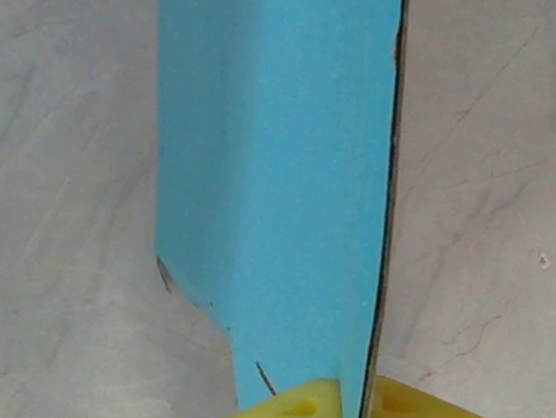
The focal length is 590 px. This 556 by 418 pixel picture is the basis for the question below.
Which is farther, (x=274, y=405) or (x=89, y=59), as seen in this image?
(x=89, y=59)

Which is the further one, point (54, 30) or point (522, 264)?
point (54, 30)

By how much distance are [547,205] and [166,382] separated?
24.9 centimetres

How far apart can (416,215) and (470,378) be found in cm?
9.4

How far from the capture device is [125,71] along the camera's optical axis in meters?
0.397

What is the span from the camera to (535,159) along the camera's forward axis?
12.21 inches

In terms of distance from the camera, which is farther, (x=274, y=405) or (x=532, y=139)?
(x=532, y=139)

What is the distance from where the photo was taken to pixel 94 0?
408mm

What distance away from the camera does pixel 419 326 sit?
1.075 ft

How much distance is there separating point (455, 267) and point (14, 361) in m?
0.295

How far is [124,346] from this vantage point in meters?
0.388

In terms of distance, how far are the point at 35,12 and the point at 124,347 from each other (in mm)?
237

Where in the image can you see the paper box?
(278,94)

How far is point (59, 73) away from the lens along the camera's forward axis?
41.4cm

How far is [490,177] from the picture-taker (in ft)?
1.043

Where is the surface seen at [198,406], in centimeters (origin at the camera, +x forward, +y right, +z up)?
(37.0, -4.7, -11.9)

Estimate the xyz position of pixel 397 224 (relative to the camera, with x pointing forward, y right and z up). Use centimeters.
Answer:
(33.5, 6.8, -0.9)

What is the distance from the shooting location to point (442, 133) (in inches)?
12.90
